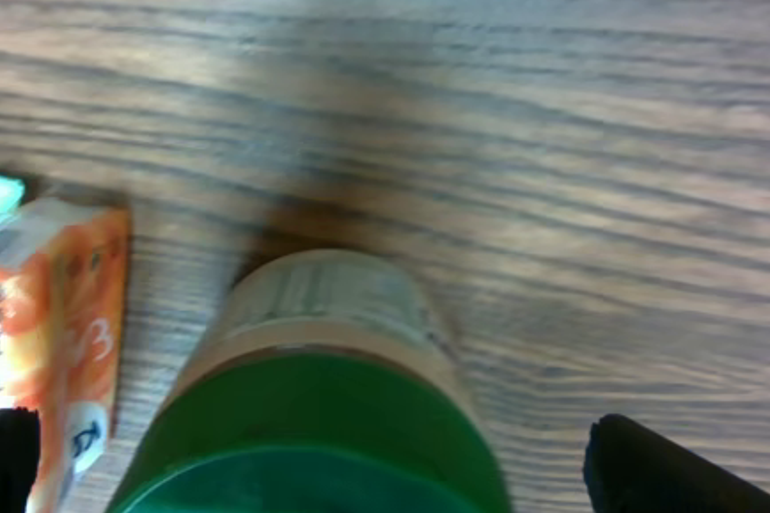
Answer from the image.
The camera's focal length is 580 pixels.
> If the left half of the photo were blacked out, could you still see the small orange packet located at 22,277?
no
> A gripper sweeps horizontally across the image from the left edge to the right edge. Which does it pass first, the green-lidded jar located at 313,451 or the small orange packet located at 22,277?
the small orange packet
